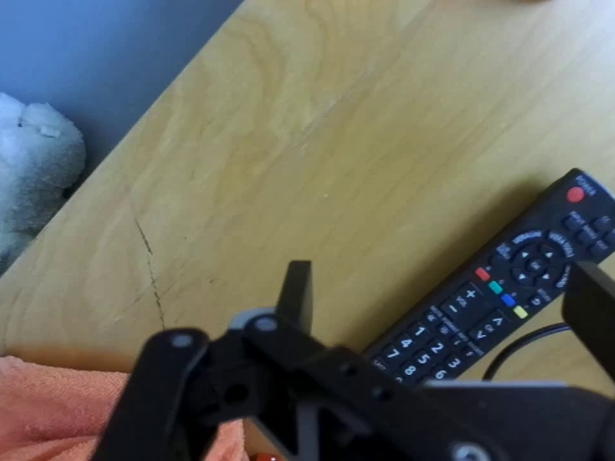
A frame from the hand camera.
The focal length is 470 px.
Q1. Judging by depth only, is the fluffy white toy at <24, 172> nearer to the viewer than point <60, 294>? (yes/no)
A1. No.

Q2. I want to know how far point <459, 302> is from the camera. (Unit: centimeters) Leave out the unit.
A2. 26.1

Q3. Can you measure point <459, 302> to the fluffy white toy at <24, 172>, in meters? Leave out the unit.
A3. 0.442

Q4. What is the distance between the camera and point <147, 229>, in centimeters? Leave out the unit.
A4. 29.1

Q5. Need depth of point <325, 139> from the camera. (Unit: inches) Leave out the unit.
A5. 10.4

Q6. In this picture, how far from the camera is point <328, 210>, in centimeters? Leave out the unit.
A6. 27.7

